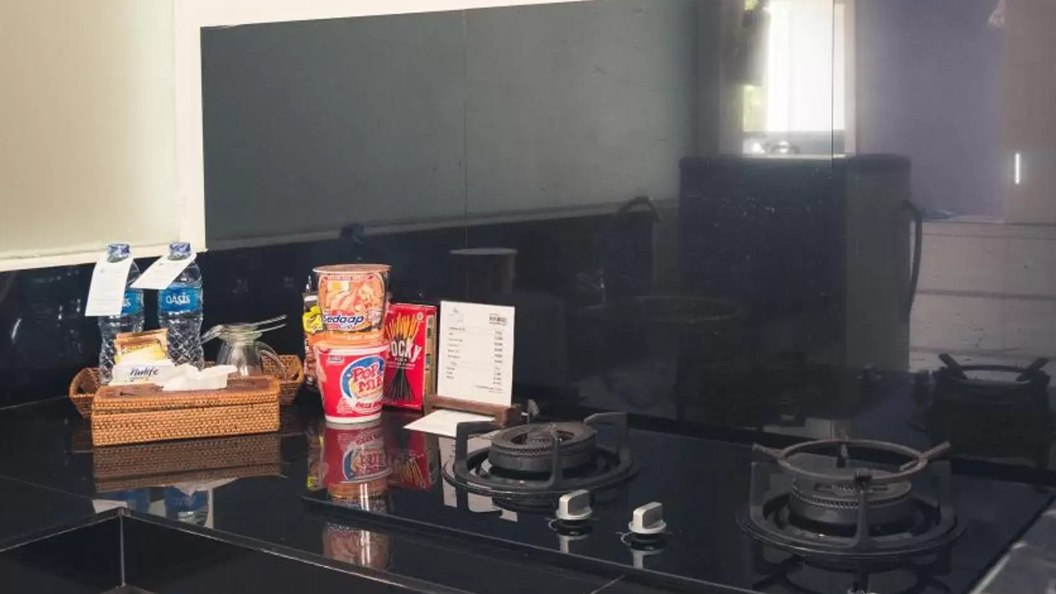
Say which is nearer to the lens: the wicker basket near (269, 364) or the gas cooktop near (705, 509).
The gas cooktop, by the look of it.

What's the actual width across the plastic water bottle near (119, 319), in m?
It's about 0.061 m across.

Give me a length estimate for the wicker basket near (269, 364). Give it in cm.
I'd put the wicker basket near (269, 364) at 32.1 cm.

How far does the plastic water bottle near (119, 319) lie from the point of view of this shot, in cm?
Somewhere near 201.7 cm.

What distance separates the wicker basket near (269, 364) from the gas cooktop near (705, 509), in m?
Somewhere around 0.790 m.

